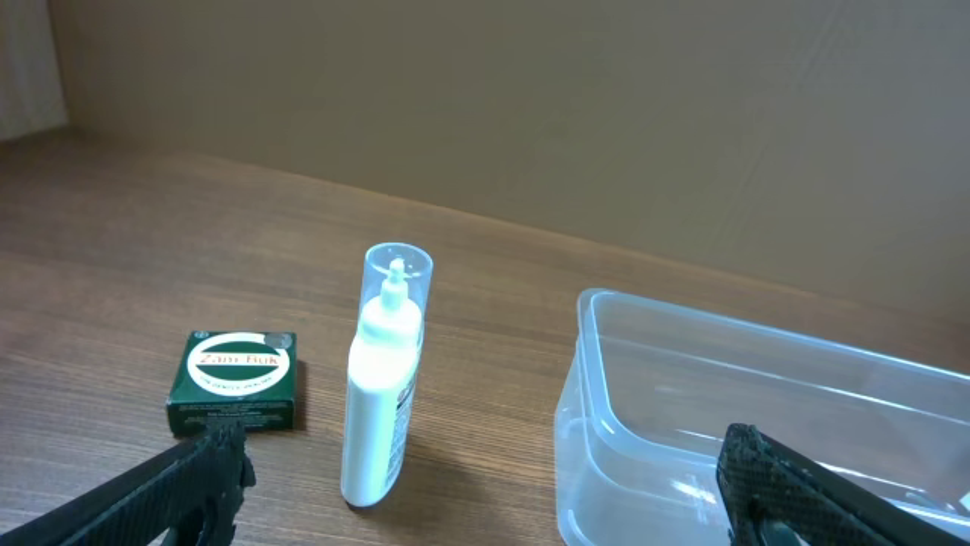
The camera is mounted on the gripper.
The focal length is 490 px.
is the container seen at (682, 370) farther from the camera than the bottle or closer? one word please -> farther
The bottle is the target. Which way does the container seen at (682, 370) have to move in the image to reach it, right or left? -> left
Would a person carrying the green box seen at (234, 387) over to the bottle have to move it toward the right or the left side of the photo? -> right
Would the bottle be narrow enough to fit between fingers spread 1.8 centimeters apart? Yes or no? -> no
